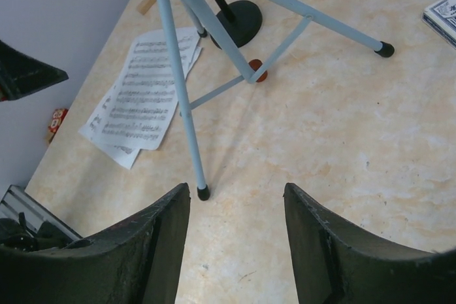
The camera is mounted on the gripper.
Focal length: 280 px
(1) tcp to the tripod leg at column 164, row 4 along the approach axis, how far
Solution: About 0.222 meters, forward only.
(2) Tell me whether the tripod leg at column 164, row 4 is left or right of the end effector.
Solution: The answer is left.
